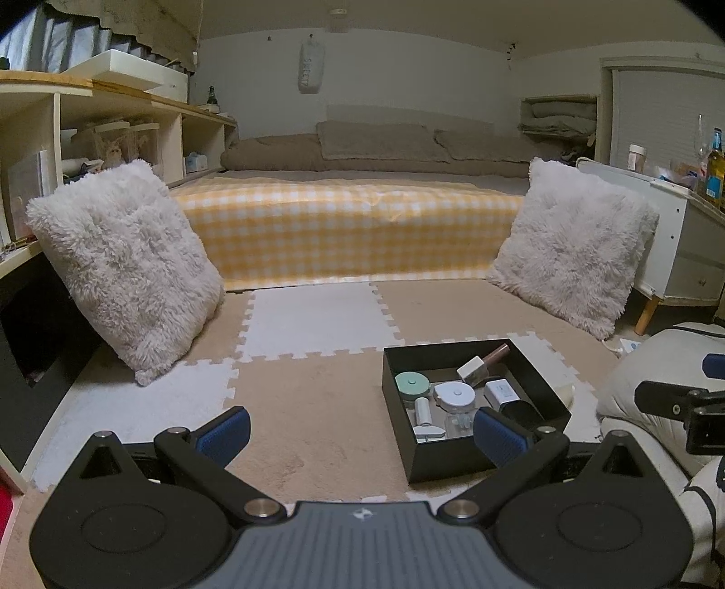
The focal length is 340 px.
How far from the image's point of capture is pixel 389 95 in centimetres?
179.2

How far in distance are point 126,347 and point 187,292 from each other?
0.517 feet

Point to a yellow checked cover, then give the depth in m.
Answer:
[343, 226], 0.732 m

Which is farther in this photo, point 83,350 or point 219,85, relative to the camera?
point 219,85

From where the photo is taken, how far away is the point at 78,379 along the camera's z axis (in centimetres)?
46.0

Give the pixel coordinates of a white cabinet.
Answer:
[679,244]

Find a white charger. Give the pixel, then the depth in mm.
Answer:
[500,391], 443 mm

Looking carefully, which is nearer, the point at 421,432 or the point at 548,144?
the point at 421,432

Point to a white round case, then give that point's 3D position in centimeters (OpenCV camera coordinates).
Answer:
[454,394], at (12.8, 8.9, 44.9)

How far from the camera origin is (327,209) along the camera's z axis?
70.3 cm

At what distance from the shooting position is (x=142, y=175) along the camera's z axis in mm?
518

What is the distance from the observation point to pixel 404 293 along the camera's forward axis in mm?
778

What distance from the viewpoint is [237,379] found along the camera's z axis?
500mm

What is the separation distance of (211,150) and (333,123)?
0.76 m

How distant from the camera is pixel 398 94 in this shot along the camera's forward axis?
5.879 feet

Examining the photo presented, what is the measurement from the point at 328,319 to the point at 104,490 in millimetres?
620

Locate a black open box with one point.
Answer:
[447,462]

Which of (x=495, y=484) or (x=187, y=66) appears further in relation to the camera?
(x=187, y=66)

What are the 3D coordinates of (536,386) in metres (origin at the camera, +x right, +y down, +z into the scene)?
(0.236, 0.075, 0.407)

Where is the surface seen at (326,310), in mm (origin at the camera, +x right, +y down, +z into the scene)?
(-72, -43, 707)

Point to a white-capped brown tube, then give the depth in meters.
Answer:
(482, 363), 0.466 meters

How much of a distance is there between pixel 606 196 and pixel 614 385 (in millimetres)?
453

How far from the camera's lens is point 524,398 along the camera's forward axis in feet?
1.43
